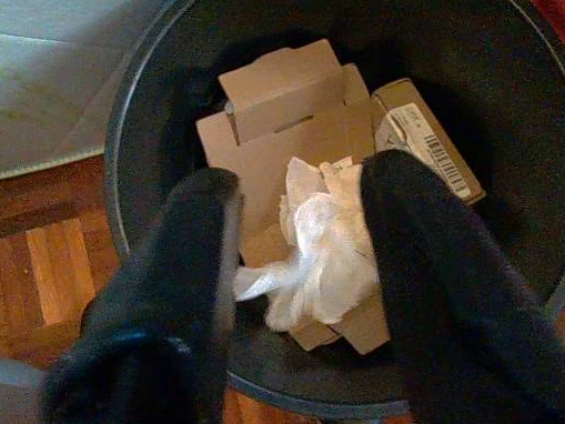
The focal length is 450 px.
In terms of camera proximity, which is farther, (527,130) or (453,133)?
(453,133)

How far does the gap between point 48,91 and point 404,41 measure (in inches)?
12.17

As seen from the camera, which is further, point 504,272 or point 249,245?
point 249,245

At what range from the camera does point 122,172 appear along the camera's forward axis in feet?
0.907

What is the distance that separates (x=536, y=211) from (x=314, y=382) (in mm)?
186

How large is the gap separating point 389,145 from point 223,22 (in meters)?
0.179

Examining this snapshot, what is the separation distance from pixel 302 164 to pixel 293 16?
12.1cm

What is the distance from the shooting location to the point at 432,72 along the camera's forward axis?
0.358 m

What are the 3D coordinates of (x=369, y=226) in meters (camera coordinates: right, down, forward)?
(0.018, 0.003, 0.092)

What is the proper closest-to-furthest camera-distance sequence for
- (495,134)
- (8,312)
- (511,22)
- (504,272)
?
(504,272) → (511,22) → (495,134) → (8,312)

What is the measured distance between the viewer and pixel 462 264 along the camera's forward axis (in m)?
0.061

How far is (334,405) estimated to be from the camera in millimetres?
254

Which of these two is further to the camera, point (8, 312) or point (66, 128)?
point (8, 312)

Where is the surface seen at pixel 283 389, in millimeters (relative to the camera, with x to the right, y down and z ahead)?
(1, 106, 268)

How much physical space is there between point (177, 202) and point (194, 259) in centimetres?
1.5

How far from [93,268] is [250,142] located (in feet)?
1.135

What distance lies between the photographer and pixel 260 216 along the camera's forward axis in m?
0.389

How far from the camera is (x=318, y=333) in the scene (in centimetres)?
34.2

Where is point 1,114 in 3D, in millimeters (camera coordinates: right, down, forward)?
(-262, -91, 422)

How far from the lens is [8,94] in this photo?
388 mm

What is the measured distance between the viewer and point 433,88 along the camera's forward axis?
36.8 cm

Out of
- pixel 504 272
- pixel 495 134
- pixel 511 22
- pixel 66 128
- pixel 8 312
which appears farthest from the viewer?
pixel 8 312

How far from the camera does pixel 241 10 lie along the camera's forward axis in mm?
310
